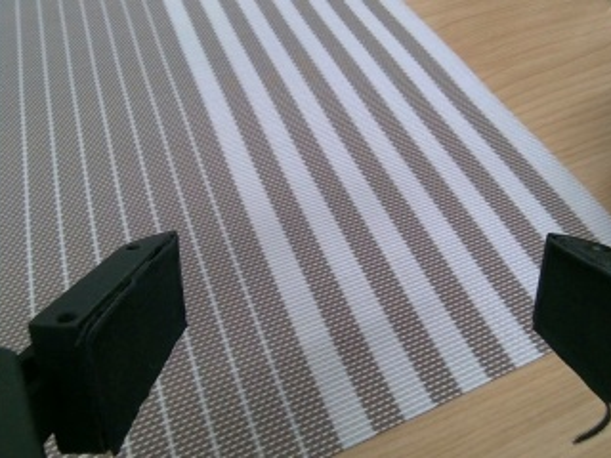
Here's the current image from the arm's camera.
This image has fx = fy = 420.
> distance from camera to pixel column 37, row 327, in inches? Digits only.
2.4
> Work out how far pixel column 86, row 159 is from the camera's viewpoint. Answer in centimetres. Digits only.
20.1
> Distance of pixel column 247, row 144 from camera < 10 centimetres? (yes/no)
No.
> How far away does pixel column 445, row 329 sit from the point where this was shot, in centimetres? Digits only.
15.3
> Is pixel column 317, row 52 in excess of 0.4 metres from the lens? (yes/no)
No.
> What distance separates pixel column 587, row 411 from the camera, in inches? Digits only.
5.4
